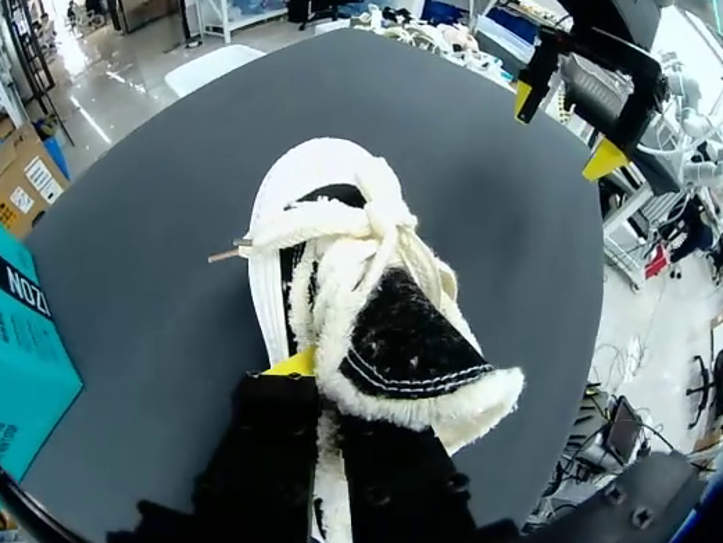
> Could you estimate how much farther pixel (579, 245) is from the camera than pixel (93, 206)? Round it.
7 cm
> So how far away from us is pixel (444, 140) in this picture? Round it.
37 cm
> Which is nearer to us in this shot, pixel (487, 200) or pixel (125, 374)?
pixel (125, 374)
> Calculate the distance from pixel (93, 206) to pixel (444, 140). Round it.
49 cm
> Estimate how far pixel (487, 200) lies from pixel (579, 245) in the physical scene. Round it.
16 cm
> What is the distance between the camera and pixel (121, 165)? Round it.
28 cm
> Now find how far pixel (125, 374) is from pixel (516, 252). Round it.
42 cm
